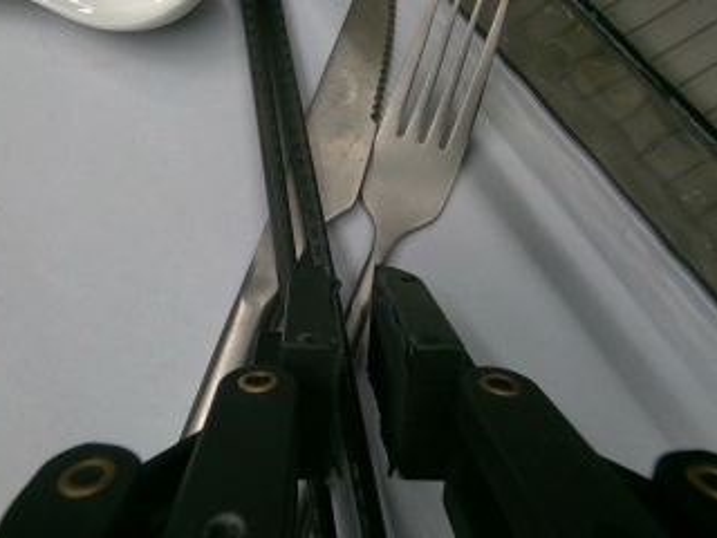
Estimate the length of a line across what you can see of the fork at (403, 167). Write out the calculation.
Real span ~ 2.2 cm
Edges: (373, 157), (452, 183)
Span in the image = sqrt((452 - 373)**2 + (183 - 157)**2) = 83 px
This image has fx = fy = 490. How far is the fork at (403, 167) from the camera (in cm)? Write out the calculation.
Distance = focal length * real span / span in the image = 490 * 2.2 / 83 = 13.0 cm
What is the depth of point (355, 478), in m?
0.08
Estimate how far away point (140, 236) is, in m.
0.13
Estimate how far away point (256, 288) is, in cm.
11.3
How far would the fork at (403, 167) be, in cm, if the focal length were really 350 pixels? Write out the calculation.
Distance = focal length * real span / span in the image = 350 * 2.2 / 83 = 9.3 cm
